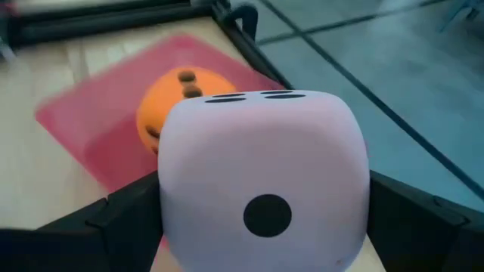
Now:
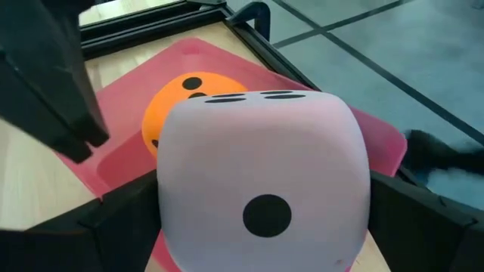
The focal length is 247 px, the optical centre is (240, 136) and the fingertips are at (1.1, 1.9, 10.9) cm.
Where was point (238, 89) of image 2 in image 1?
[229, 87]
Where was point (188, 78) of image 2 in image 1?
[182, 73]
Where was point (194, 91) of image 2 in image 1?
[190, 87]
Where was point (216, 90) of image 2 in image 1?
[210, 87]
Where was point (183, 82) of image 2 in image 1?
[178, 77]
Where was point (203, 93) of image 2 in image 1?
[199, 89]
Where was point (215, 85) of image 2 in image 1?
[209, 82]
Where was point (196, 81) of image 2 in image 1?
[190, 76]
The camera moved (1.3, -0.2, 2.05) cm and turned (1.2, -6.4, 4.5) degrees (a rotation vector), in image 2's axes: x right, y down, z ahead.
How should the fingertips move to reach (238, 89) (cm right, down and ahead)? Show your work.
Same point in image 1: (229, 87)
Lens distortion: small
Without the rotation = (229, 87) rotated by (-1.2, 6.4, -4.5) degrees = (253, 92)
Disparity in x = 253 − 238 = 15 px
Pixels from centre = 253 − 240 = 13 px
Depth = (focal length × move right − pixels from centre × move ahead) / disparity = (247 × 1.3 − 13 × 2.05) / 15 = (321.1 − 26.65) / 15 = 294.45 / 15 = 19.6 cm
Right of the camera = (x − centre x) × depth / focal length = (238 − 240) × 19.6 / 247 = -0.2 cm
Down from the camera = (y − centre y) × depth / focal length = (89 − 136) × 19.6 / 247 = -3.7 cm
Offset = (right, down, depth) − fingertips = (-0.2, -3.7, 19.6) − (1.1, 1.9, 10.9) = (-1.3, -5.6, 8.7) cm
Would closing now pinch that exact spot? no
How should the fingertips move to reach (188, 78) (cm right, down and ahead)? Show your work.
Same point in image 1: (182, 73)
Lens distortion: small
Without the rotation = (182, 73) rotated by (-1.2, 6.4, -4.5) degrees = (206, 83)
Disparity in x = 206 − 188 = 18 px
Pixels from centre = 206 − 240 = -34 px
Depth = (focal length × move right − pixels from centre × move ahead) / disparity = (247 × 1.3 − (-34) × 2.05) / 18 = (321.1 − (-69.7)) / 18 = 390.8 / 18 = 21.7 cm
Right of the camera = (x − centre x) × depth / focal length = (188 − 240) × 21.7 / 247 = -4.6 cm
Down from the camera = (y − centre y) × depth / focal length = (78 − 136) × 21.7 / 247 = -5.1 cm
Offset = (right, down, depth) − fingertips = (-4.6, -5.1, 21.7) − (1.1, 1.9, 10.9) = (-5.7, -7.0, 10.8) cm
Would closing now pinch that exact spot? no
